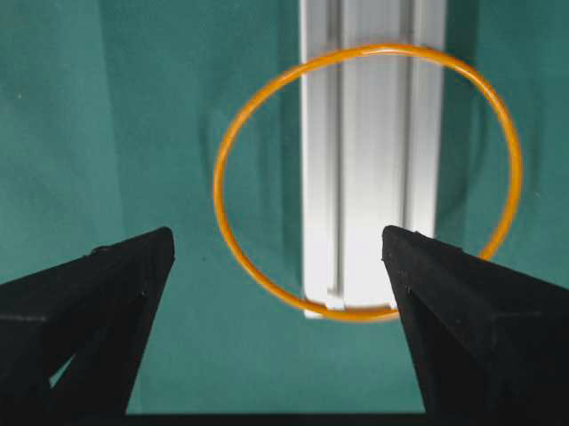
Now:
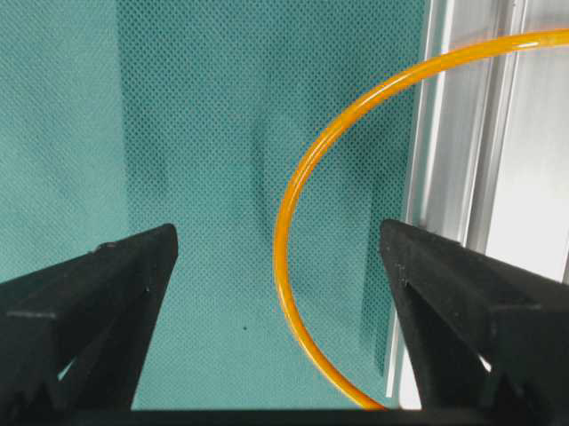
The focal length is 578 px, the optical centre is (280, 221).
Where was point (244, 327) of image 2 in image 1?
[204, 259]
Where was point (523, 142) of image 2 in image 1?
[359, 114]
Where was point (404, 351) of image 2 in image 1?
[305, 257]
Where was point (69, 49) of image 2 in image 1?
[74, 75]
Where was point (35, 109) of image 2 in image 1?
[53, 116]
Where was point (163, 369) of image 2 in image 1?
hidden
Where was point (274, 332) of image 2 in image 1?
[224, 260]
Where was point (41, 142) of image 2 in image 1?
[58, 138]
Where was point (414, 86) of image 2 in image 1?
[299, 85]
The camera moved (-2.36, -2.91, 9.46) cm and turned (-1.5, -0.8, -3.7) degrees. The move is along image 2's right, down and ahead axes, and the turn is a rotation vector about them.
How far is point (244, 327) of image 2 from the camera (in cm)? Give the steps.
Same point in image 1: (204, 259)
Lens distortion: small
Corrected for the turn = (204, 259) rotated by (1.5, 0.8, 3.7) degrees = (210, 239)
Shift in y = 239 - 327 = -88 px
Pixels from centre = 239 - 221 = 18 px
Depth = (focal length * move down - pixels from centre * move ahead) / shift = (578 * (-2.91) - 18 * 9.46) / (-88) = (-1681.98 - 170.28) / (-88) = -1852.26 / (-88) = 21.0 cm
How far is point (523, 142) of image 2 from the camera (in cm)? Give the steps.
Same point in image 1: (359, 114)
Lens distortion: small
Corrected for the turn = (359, 114) rotated by (1.5, 0.8, 3.7) degrees = (375, 104)
Shift in x = 375 - 523 = -148 px
Pixels from centre = 375 - 280 = 95 px
Depth = (focal length * move right - pixels from centre * move ahead) / shift = (578 * (-2.36) - 95 * 9.46) / (-148) = (-1364.08 - 898.7) / (-148) = -2262.78 / (-148) = 15.3 cm
